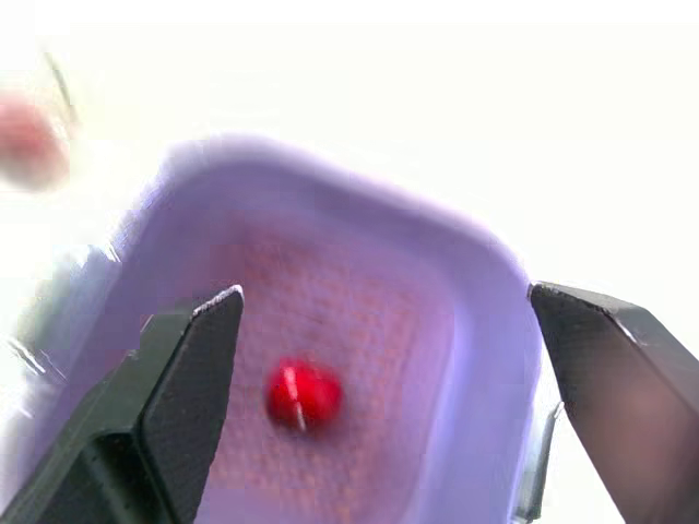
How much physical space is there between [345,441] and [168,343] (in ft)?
0.43

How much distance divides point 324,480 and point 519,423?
0.08 meters

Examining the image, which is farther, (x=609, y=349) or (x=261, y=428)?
(x=261, y=428)

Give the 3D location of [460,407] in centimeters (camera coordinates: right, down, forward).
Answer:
(4.4, 5.9, 17.5)

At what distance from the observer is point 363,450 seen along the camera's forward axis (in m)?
0.18

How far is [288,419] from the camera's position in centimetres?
17.4

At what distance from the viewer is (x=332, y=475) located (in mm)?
175

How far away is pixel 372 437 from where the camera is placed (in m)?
0.18

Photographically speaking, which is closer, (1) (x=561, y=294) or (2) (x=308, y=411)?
(1) (x=561, y=294)

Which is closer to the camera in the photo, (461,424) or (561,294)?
(561,294)

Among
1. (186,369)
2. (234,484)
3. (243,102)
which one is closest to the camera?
(186,369)

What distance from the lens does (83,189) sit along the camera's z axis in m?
0.19

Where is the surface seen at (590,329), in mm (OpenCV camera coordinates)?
(42, 12, 76)

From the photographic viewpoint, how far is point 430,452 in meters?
0.18

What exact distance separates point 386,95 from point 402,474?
0.19 metres

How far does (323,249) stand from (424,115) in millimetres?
103

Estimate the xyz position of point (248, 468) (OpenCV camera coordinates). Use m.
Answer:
(-0.041, 0.082, 0.169)

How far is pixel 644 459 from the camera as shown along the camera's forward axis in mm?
63

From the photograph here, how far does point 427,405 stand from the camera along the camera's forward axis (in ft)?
0.60

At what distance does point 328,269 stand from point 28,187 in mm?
136

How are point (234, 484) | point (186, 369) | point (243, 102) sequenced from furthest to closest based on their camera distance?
1. point (243, 102)
2. point (234, 484)
3. point (186, 369)

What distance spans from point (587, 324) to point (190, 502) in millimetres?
74

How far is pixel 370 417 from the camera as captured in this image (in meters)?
0.18
